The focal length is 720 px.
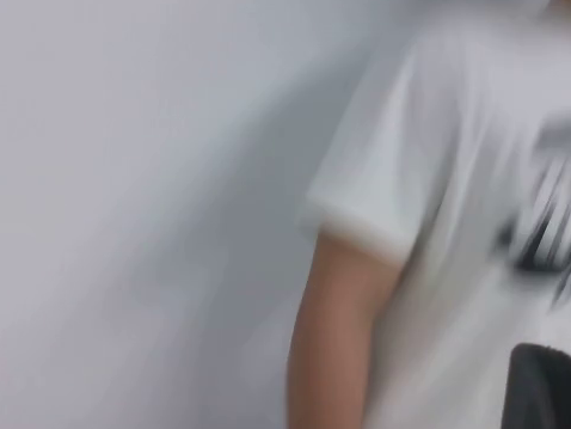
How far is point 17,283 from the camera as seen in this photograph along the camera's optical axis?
0.67 metres

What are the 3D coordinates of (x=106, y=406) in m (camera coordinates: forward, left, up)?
(0.722, 0.179, -0.194)

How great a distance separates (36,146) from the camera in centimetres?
63.2

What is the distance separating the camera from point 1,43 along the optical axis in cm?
60.5

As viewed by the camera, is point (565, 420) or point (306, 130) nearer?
point (565, 420)

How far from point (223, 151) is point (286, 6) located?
13.9 cm

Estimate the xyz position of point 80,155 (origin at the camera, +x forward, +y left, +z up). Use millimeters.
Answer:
(642, 181, 51)

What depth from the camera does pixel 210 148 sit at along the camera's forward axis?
0.67 meters

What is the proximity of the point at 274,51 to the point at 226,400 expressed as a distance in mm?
358

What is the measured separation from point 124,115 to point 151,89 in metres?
0.03

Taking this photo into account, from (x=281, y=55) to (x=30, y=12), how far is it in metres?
0.21

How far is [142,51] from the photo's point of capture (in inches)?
24.78

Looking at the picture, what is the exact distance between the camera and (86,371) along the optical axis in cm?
70.6

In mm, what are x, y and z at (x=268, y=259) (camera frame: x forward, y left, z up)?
(710, 17, -45)

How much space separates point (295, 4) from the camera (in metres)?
0.65

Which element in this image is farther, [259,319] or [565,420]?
[259,319]

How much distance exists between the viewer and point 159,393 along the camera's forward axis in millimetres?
730

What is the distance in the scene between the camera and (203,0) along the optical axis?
630 millimetres

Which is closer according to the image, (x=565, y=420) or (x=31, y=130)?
(x=565, y=420)

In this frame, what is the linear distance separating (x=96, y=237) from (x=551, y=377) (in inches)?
23.95

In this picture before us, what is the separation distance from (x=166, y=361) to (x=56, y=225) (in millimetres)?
175
